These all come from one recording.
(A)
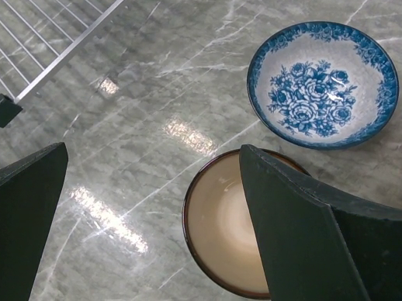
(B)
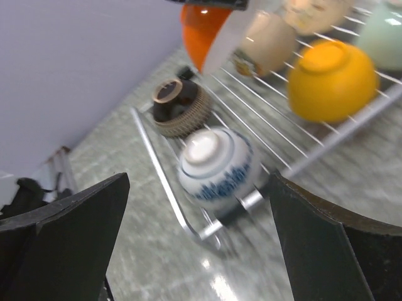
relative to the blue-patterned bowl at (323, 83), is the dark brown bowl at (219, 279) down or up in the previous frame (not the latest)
Down.
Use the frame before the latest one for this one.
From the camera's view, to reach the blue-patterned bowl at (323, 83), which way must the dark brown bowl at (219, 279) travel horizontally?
Right.
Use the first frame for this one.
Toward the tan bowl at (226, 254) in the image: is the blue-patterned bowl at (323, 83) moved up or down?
Down.
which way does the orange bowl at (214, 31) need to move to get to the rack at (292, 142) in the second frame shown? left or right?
Right.
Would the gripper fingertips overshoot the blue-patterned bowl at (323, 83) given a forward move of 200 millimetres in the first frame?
Yep.
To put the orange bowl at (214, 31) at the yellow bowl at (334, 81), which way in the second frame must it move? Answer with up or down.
Down.
